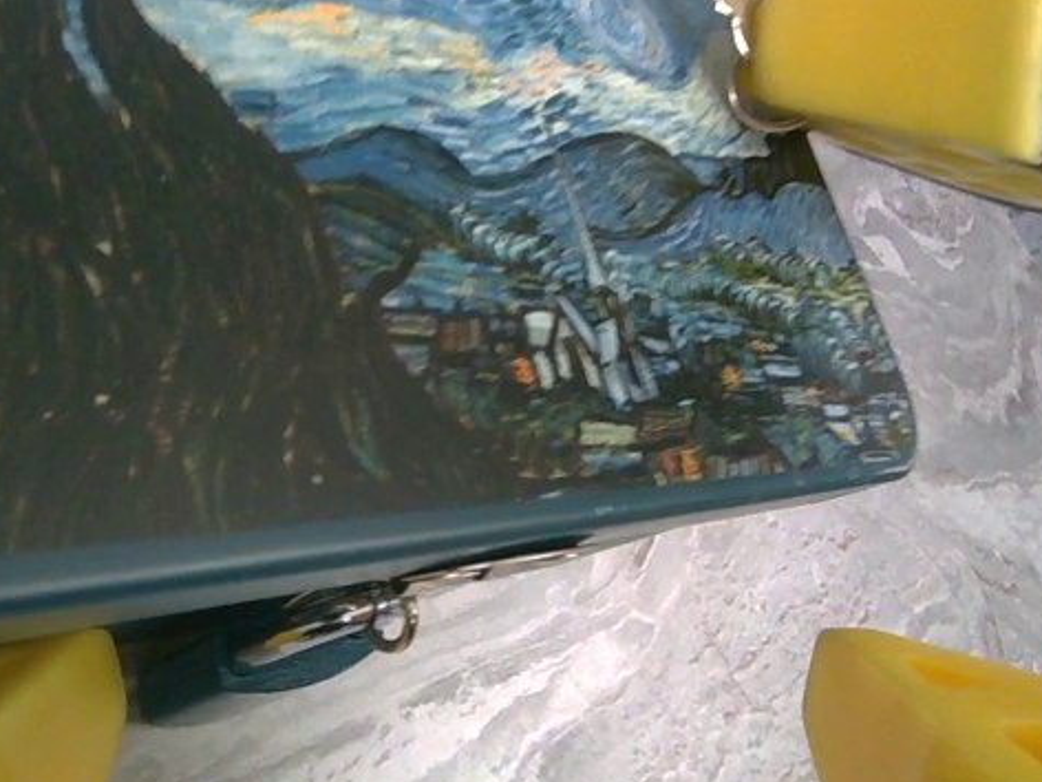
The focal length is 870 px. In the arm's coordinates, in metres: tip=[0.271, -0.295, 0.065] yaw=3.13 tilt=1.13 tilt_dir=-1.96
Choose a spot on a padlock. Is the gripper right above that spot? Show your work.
Padlock: at (263, 650)
Going straight down, the gripper lands at: (250, 732)
Gap right in the picture ≈ -0.015 m
Gap up in the picture ≈ 0.005 m
Picture right, in the arm's axes = (cos(yaw), sin(yaw)) = (cos(3.13), sin(3.13)) = (-1.000, 0.012)
Picture up, in the arm's axes = (-sin(yaw), cos(yaw)) = (-0.012, -1.000)
Move = gap right × picture right + gap up × picture up = -0.015 × (-1.000, 0.012) + 0.005 × (-0.012, -1.000) = (0.015, -0.005) m
Goal = tip + move = (0.271, -0.295) + (0.015, -0.005) = (0.286, -0.300) m
Distance to move = √(0.015² + (-0.005)²) = 0.016 m
Lined up (within 0.02 m)? 0.016 < 0.02, so yes
